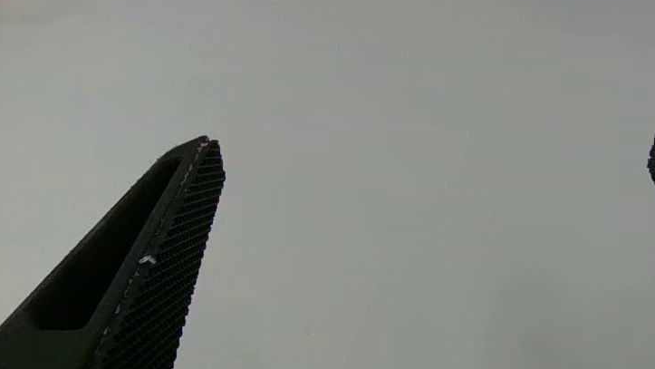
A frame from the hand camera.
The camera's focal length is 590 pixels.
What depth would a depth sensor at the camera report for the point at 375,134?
31.9 cm
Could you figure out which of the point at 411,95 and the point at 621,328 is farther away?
The point at 411,95
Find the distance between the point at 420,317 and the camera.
23.7 cm
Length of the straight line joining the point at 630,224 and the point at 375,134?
13.6 cm
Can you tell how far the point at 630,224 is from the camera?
25.9 cm
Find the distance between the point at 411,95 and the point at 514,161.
7.6 cm
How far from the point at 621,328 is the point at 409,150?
13.4 cm
